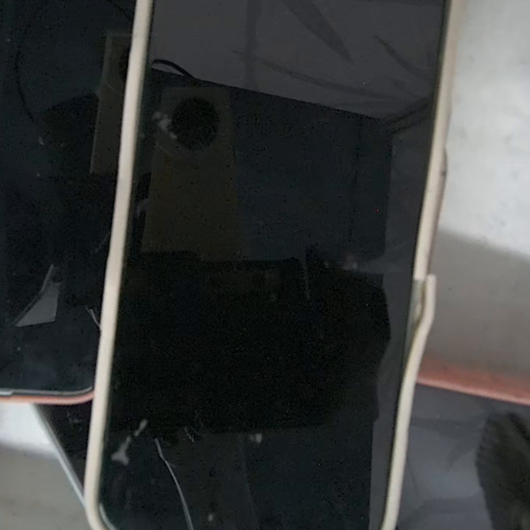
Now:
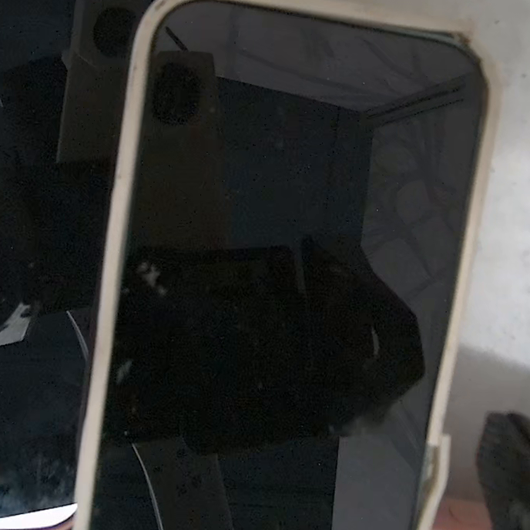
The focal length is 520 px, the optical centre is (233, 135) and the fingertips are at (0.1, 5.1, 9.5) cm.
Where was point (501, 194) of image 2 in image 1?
[481, 82]
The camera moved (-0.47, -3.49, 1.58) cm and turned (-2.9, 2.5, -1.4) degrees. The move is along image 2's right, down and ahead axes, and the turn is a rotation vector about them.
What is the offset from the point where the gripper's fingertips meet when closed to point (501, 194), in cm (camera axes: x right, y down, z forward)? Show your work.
In image 1: (481, 82)
Lens distortion: small
Without the rotation = (481, 82) rotated by (2.9, -2.5, 1.4) degrees = (457, 62)
Disparity in y = 62 - 194 = -132 px
Pixels from centre = 62 - 135 = -73 px
Depth = (focal length * move down - pixels from centre * move ahead) / disparity = (520 * (-3.49) - (-73) * 1.58) / (-132) = (-1814.8 - (-115.34)) / (-132) = -1699.46 / (-132) = 12.9 cm
Right of the camera = (x - centre x) * depth / focal length = (501 - 233) * 12.9 / 520 = 6.6 cm
Down from the camera = (y - centre y) * depth / focal length = (194 - 135) * 12.9 / 520 = 1.5 cm
From the fingertips = (right, down, depth) - fingertips = (6.6, 1.5, 12.9) - (0.1, 5.1, 9.5) = (6.5, -3.6, 3.4) cm
Is that point where the fingertips would close? no
